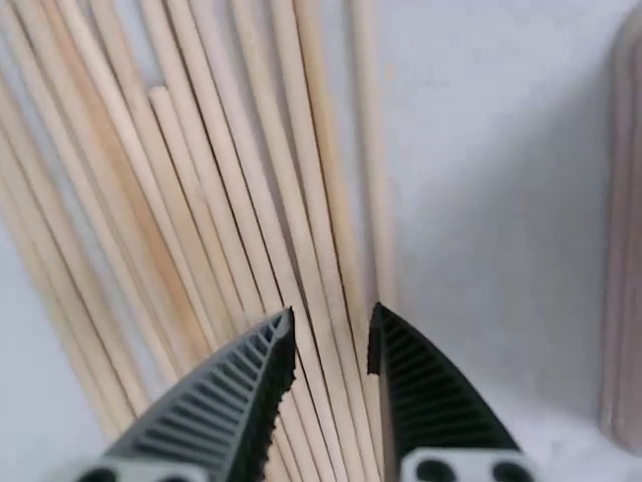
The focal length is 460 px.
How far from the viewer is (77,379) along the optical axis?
0.157m

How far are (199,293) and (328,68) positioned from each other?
7.9 cm

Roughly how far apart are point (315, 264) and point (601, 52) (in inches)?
3.84

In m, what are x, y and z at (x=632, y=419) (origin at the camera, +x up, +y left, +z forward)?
(-0.059, -0.104, 0.147)

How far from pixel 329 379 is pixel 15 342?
0.349 feet

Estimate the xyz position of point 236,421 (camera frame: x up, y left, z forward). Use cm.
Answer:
(-3.7, 1.6, 9.3)

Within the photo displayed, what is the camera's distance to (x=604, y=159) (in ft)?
0.433

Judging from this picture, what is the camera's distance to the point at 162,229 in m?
0.138

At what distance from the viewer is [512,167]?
13.3 cm

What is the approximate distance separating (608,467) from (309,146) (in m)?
0.166

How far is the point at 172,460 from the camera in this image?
83mm

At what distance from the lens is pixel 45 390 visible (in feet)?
0.527

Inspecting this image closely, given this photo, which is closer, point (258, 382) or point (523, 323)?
point (258, 382)

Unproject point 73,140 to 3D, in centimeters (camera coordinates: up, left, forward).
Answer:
(2.7, 6.6, 12.6)

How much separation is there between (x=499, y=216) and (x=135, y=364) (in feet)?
0.424

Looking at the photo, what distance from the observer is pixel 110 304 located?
148 millimetres

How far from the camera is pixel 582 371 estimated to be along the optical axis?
15.7cm

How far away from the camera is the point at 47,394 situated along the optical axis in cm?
16.2
